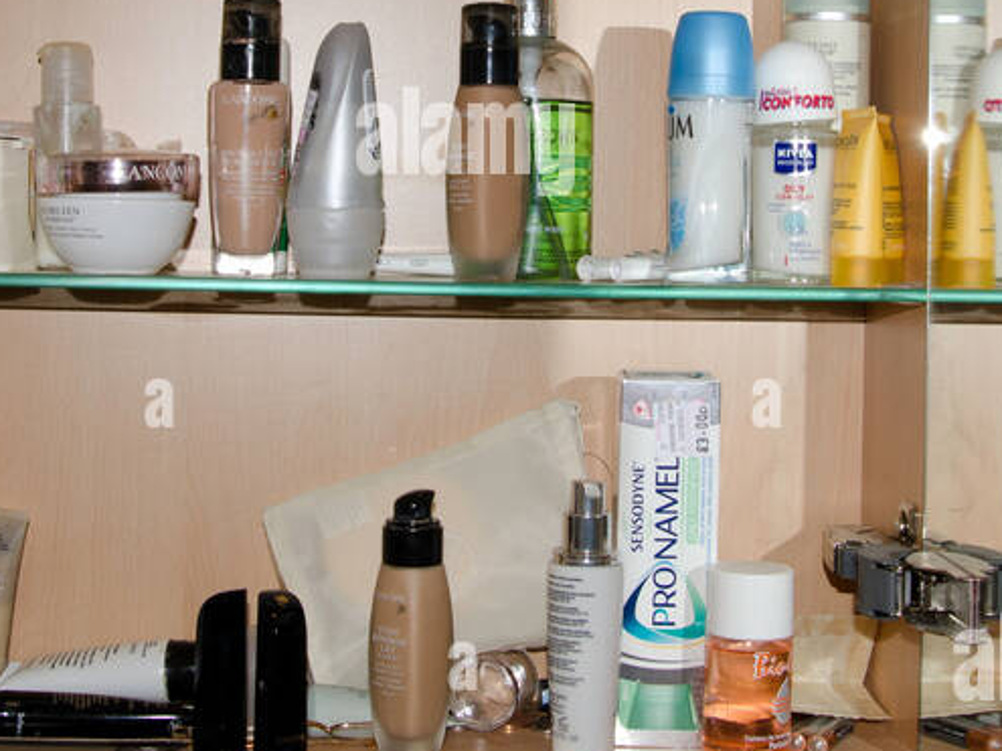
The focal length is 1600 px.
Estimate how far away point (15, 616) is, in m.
0.880
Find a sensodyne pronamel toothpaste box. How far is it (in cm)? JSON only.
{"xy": [664, 551], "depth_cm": 83.4}
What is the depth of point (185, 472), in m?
0.887
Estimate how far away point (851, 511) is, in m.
0.905
